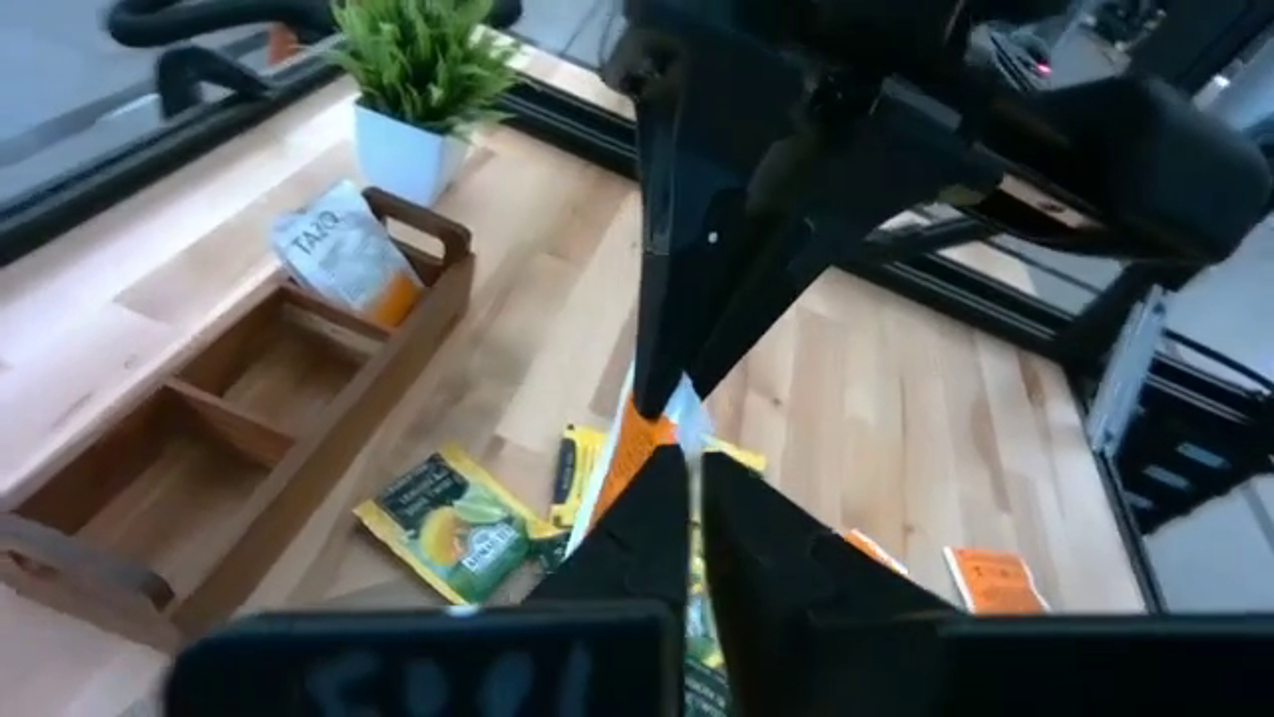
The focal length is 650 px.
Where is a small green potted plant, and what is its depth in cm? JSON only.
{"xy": [426, 62], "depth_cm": 39.9}
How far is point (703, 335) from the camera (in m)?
0.135
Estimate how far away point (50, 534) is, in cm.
21.2
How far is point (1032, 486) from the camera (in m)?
0.483
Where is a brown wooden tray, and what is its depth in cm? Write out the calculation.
Position in the image: (144, 540)
Opposite edges: (193, 357), (317, 500)
Apparent size = sqrt((317 - 193)^2 + (500 - 357)^2) = 189 px
Actual size: about 8.6 cm
Depth = focal length * actual size / apparent size = 650 * 8.6 / 189 = 29.6 cm
